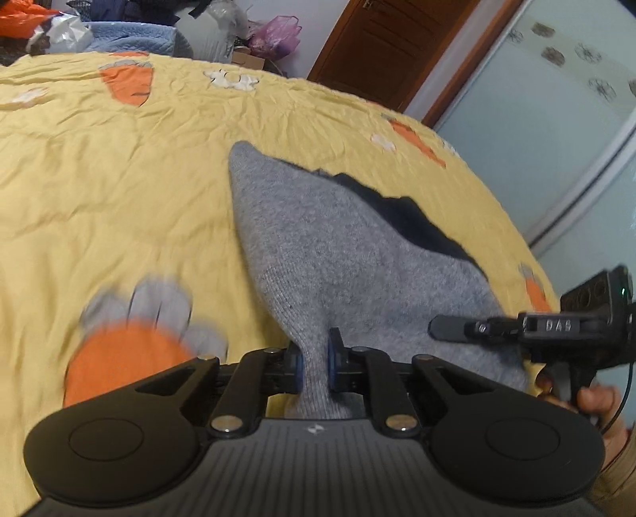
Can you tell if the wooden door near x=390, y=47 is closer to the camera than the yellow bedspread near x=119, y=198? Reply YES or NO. NO
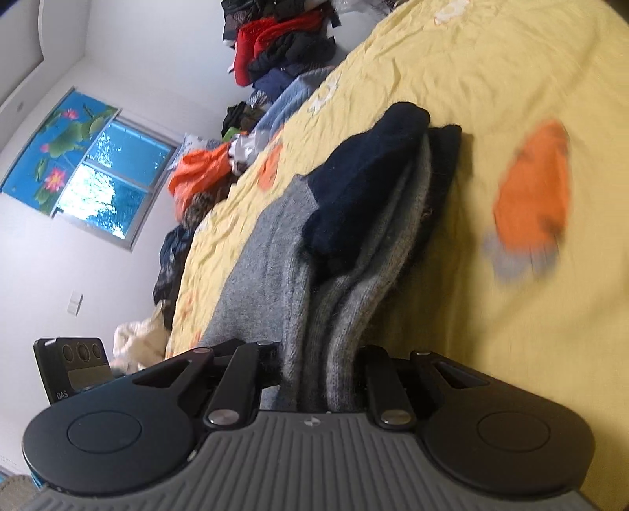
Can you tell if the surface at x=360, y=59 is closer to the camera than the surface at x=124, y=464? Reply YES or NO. NO
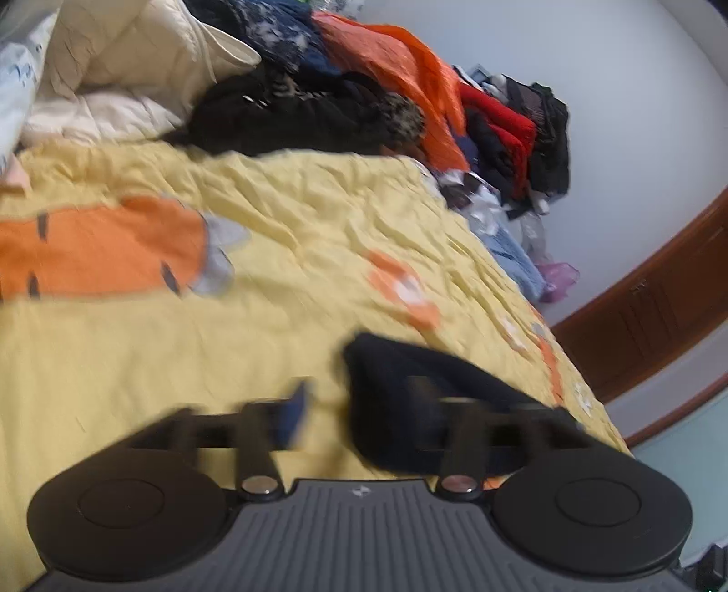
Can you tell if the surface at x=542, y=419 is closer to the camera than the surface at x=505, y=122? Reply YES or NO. YES
